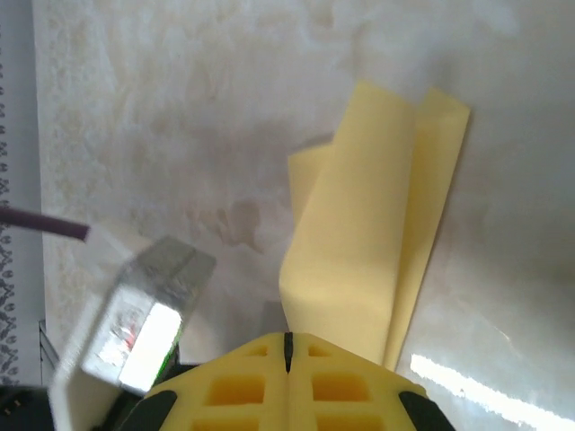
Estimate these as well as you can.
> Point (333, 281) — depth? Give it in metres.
Relative to the camera, point (333, 281) sits at a depth of 0.151 metres.
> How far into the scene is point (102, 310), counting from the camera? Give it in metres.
In camera coordinates, point (102, 310) has a depth of 0.106 metres.
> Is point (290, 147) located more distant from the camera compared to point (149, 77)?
No.
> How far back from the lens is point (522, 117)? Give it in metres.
In this image, the depth of point (522, 117) is roughly 0.101 metres.
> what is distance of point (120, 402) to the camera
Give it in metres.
The picture puts point (120, 402) at a depth of 0.143 metres.
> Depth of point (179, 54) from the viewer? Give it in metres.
The distance from the camera to point (179, 54) is 0.232 metres.
